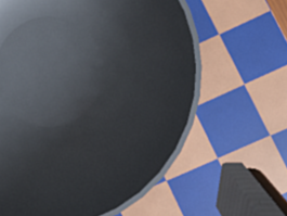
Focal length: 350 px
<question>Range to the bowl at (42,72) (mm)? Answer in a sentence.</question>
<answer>Seen from the camera, the bowl at (42,72) lies at a depth of 230 mm.</answer>
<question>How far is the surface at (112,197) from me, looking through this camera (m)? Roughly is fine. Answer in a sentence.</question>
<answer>The surface at (112,197) is at a depth of 0.21 m.</answer>
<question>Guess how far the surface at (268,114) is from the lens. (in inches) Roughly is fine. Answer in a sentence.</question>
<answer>In camera coordinates, the surface at (268,114) has a depth of 10 in.</answer>
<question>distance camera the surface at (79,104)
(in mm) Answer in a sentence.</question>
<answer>The estimated depth of the surface at (79,104) from the camera is 235 mm.</answer>
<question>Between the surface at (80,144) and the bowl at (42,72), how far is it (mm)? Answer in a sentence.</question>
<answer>As the crow flies, the bowl at (42,72) to the surface at (80,144) is 55 mm.</answer>
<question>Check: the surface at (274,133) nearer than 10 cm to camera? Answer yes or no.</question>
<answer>no</answer>
